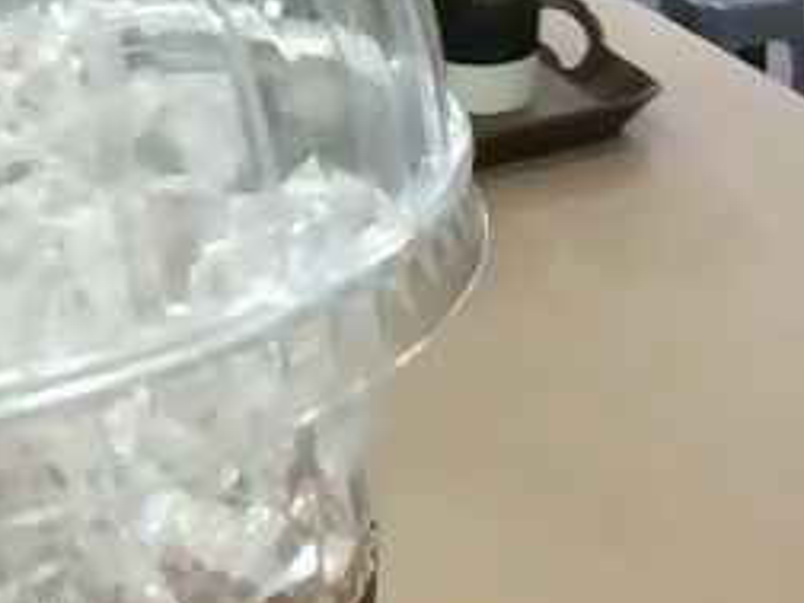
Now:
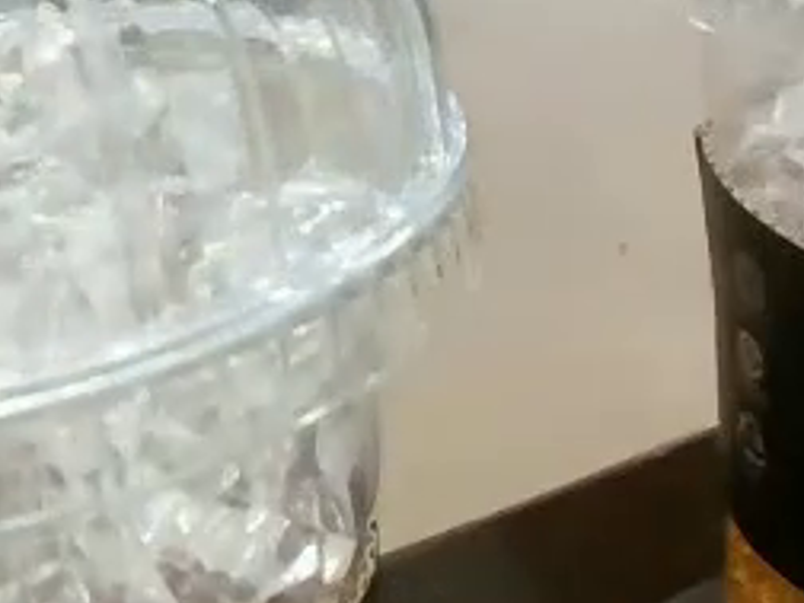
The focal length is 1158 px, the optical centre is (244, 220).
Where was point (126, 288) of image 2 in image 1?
moved
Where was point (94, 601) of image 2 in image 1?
moved
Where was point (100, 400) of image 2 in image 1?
moved
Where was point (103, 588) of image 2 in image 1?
moved
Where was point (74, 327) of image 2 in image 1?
moved
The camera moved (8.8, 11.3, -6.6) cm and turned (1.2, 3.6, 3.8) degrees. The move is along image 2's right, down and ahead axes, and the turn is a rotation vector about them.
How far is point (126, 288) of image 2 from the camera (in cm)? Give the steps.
Match in image 1: it moved, so can't triangulate
Depth ≈ 8.8 cm
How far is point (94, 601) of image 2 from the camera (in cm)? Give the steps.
Match in image 1: it moved, so can't triangulate
Depth ≈ 9.1 cm
